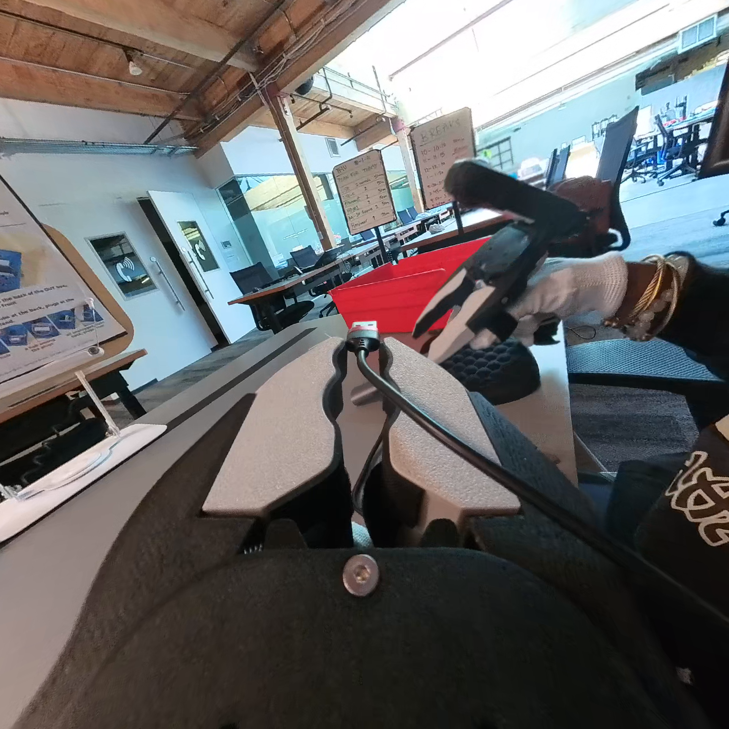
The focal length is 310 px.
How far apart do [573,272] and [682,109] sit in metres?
7.21

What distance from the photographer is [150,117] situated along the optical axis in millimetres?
4469

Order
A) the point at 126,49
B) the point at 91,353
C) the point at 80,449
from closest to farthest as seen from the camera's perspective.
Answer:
the point at 91,353 → the point at 80,449 → the point at 126,49

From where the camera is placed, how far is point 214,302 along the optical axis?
4959 millimetres

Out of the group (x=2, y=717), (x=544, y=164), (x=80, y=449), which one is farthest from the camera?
(x=544, y=164)

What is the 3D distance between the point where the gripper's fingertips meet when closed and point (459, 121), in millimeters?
1536

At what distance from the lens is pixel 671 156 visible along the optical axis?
15.559ft

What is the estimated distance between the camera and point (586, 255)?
174.5 cm

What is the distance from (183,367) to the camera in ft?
15.30

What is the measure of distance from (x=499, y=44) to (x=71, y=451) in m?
7.17

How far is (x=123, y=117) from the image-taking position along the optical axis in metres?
4.19

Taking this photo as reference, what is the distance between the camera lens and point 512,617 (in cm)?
4.5

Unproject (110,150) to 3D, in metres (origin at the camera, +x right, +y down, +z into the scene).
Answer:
(-3.293, -2.780, 3.968)

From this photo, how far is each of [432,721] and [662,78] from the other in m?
7.67

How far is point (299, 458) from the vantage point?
7.3 centimetres

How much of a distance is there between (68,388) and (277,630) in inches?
72.42

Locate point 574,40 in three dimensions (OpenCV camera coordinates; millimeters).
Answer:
(3129, -4825, 4554)

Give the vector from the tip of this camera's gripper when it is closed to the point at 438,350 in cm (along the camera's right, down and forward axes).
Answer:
(7.1, -0.4, 14.9)

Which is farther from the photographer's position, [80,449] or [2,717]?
[80,449]

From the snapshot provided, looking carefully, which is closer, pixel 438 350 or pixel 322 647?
pixel 322 647

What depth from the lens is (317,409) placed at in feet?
0.29

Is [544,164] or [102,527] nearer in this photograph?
[102,527]

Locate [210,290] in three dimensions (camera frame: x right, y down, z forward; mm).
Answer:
(-2496, -1194, 4946)

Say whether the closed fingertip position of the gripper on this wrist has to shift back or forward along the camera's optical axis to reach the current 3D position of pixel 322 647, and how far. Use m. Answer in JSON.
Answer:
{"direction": "back", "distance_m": 0.102}

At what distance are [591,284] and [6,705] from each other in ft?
1.65

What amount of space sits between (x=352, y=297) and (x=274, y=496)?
21.54 inches

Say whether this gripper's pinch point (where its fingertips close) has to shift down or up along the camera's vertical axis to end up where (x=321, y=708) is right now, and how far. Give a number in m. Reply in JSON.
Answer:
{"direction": "down", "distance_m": 0.052}
